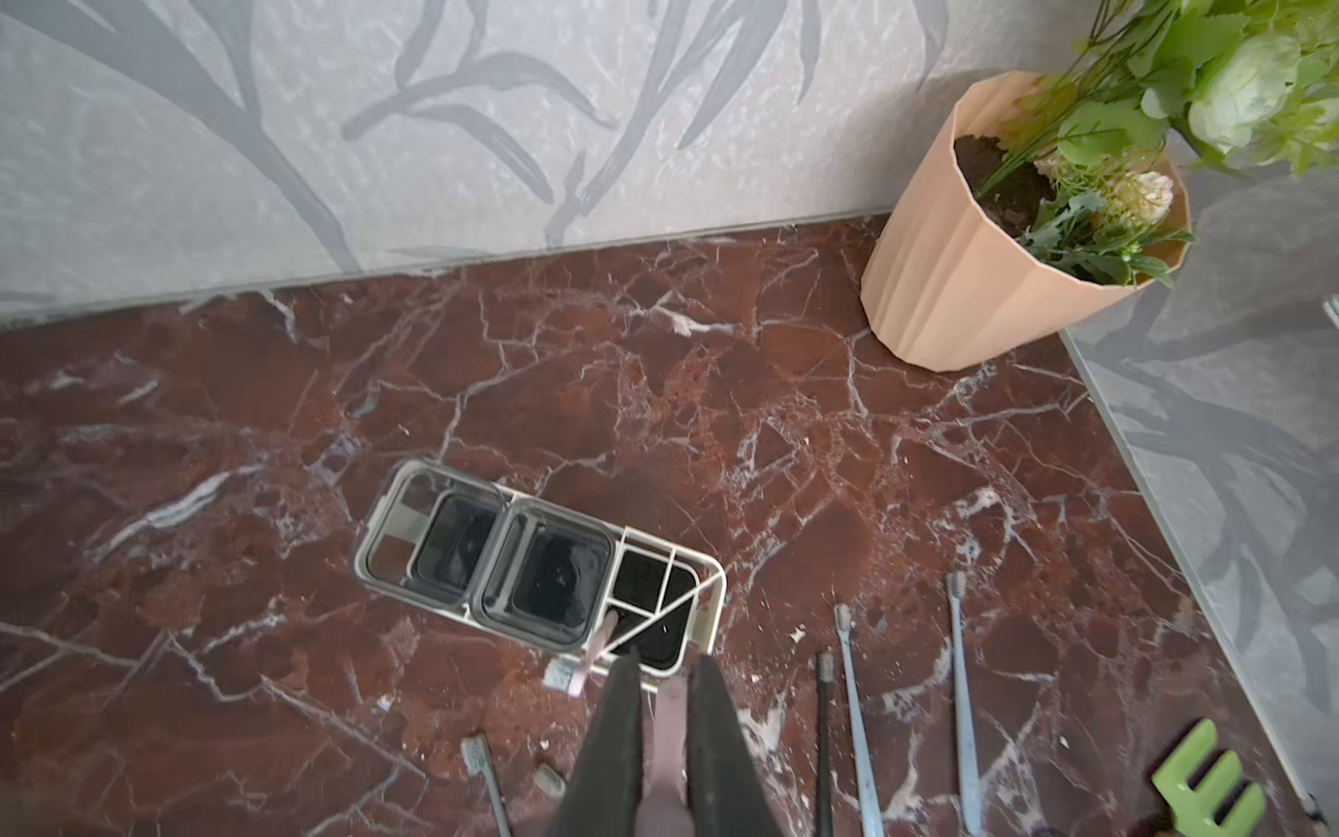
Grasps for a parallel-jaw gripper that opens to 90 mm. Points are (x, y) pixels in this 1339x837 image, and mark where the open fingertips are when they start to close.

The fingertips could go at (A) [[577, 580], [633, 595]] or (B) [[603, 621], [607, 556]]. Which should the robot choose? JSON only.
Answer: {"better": "A", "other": "too_narrow"}

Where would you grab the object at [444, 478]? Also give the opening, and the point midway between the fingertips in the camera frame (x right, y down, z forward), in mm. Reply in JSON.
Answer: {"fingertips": [[510, 645], [561, 503]], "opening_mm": 90, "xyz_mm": [-88, 98, 318]}

